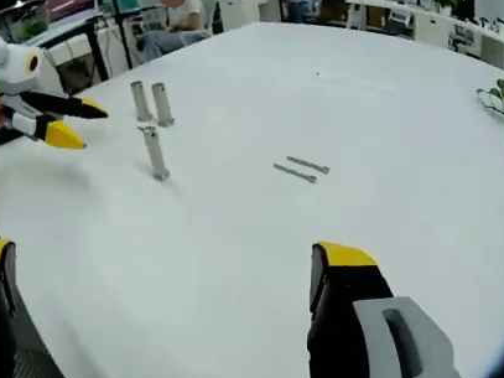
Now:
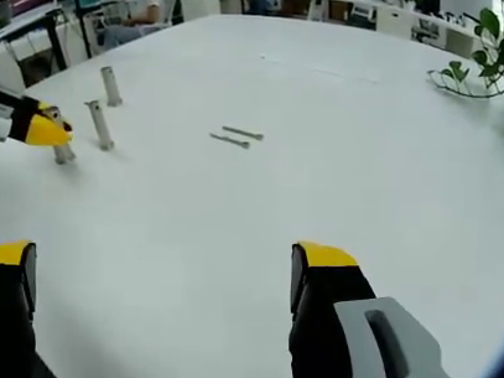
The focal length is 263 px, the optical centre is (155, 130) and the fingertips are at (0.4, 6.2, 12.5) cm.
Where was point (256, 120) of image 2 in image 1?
[313, 146]
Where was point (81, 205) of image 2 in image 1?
[132, 232]
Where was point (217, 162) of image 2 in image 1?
[281, 199]
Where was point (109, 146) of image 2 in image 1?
[164, 176]
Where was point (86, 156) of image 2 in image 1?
[138, 184]
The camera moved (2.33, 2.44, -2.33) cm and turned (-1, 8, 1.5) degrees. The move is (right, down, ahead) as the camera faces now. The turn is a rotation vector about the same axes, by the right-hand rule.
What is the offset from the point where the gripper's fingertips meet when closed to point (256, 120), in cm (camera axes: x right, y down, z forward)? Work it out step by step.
Match in image 1: (313, 146)
Lens distortion: too large to triangulate
Depth ≈ 32.2 cm
Right of the camera ≈ 13.1 cm
Down from the camera ≈ -1.3 cm
Offset = (right, down, depth) − fingertips = (13.1, -1.3, 32.2) − (0.4, 6.2, 12.5) = (12.7, -7.5, 19.7) cm
Is that point where the fingertips would close? no
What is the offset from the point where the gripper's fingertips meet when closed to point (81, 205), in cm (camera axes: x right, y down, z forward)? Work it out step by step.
Match in image 1: (132, 232)
Lens distortion: too large to triangulate
Depth ≈ 24.7 cm
Right of the camera ≈ -7.4 cm
Down from the camera ≈ 7.4 cm
Offset = (right, down, depth) − fingertips = (-7.4, 7.4, 24.7) − (0.4, 6.2, 12.5) = (-7.8, 1.2, 12.2) cm
Is that point where the fingertips would close? no
